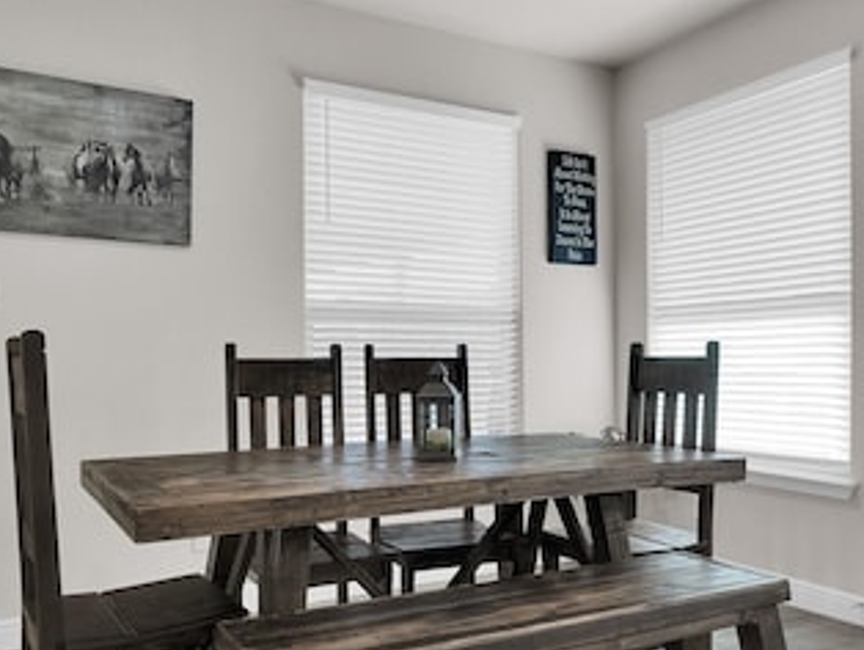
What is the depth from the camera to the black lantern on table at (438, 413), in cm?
249.2
